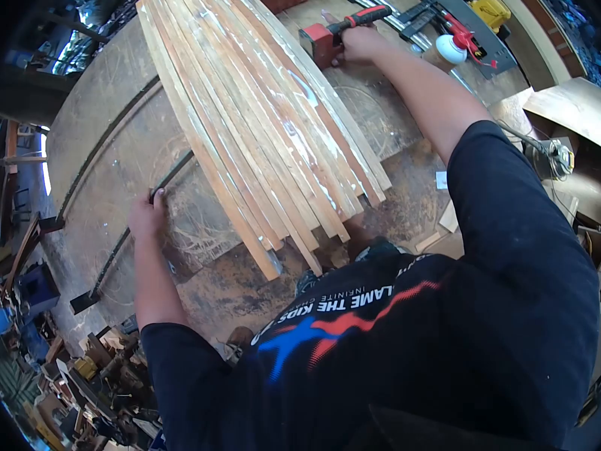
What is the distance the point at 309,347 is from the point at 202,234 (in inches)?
15.83

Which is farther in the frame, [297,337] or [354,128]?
[354,128]

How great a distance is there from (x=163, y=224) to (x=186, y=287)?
1.202m

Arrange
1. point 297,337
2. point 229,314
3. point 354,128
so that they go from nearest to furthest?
point 297,337, point 354,128, point 229,314

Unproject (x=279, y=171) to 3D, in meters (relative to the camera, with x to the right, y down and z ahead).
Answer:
(-0.037, -0.094, 0.400)

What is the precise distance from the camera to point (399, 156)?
123.2 cm

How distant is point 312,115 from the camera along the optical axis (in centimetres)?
37.9

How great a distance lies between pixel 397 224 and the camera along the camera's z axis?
1335 millimetres

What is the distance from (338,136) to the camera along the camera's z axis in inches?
15.01

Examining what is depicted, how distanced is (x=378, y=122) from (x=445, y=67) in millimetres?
208

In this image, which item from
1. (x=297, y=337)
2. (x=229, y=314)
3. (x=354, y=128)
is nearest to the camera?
(x=297, y=337)

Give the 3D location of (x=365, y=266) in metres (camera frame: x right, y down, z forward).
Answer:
(0.109, 0.069, 0.377)

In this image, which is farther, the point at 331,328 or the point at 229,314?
the point at 229,314

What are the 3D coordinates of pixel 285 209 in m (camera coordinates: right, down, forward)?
(-0.026, -0.028, 0.409)

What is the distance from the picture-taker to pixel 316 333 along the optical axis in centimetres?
25.3

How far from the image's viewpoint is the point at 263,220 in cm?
41.4

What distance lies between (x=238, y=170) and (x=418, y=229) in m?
1.267

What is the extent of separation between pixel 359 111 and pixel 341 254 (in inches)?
40.08

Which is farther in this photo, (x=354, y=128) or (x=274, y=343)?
(x=354, y=128)

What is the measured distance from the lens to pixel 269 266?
42.4 centimetres

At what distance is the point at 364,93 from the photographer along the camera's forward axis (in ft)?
1.464

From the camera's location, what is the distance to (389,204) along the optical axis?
130.7 centimetres

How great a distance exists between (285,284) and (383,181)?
114.3 centimetres
